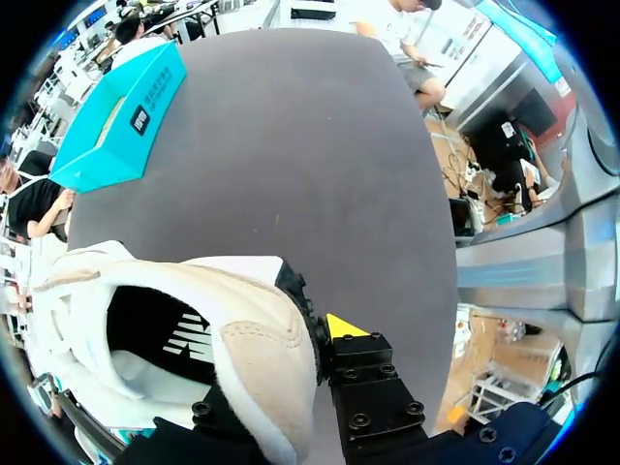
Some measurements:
Report the depth value at the point at <168, 201>. In mm, please. A rough figure will do. Tell me briefly.
Somewhere near 306 millimeters.
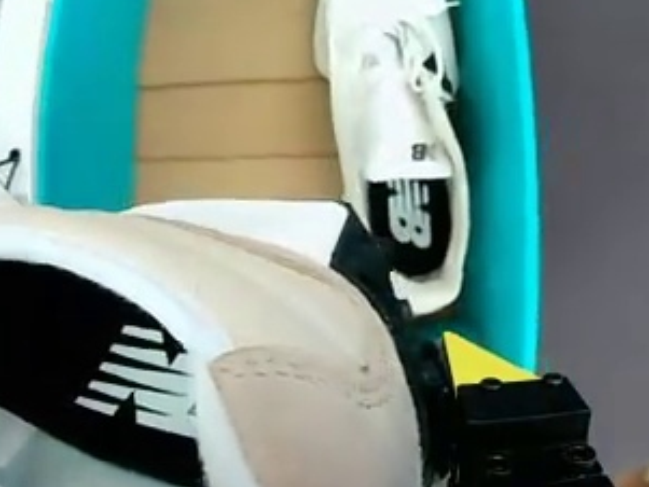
Report the depth value at the point at <632, 322>. In mm, please. A rough figure will do. Tell me briefly.
Somewhere near 384 millimeters.
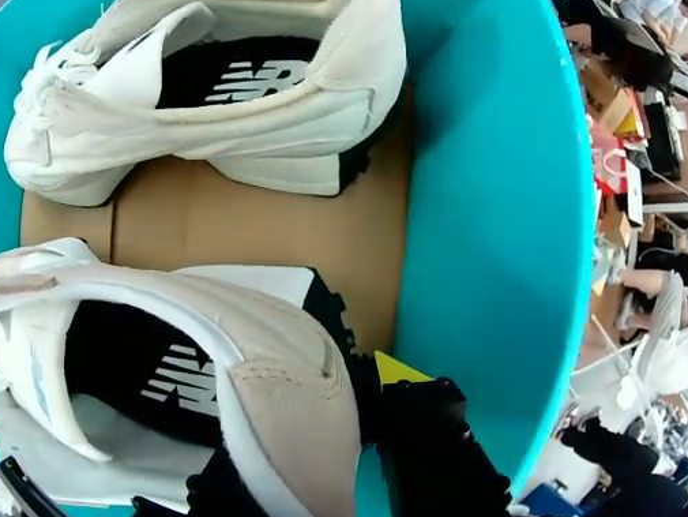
Report the depth value at the box seen at <502, 180>. In mm, please. A rough figure will do. Tell me briefly.
Somewhere near 93 millimeters.
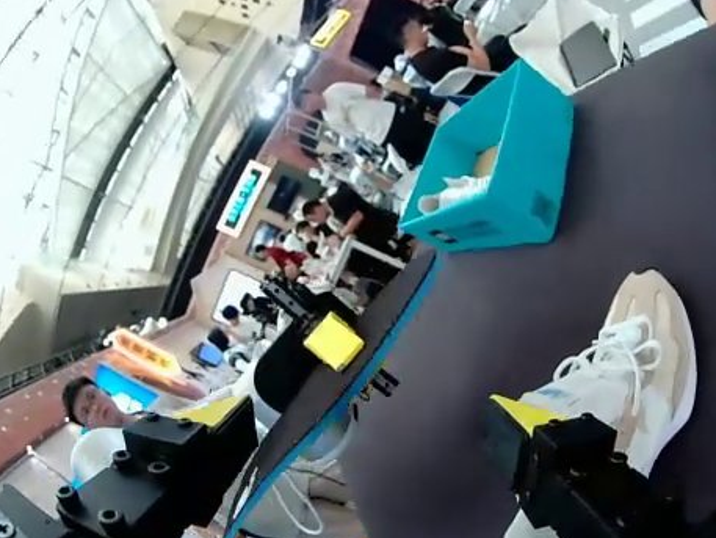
Report the depth value at the shoe seen at <614, 374>. In mm, please. A rough figure will do. Tell me briefly.
Somewhere near 181 millimeters.
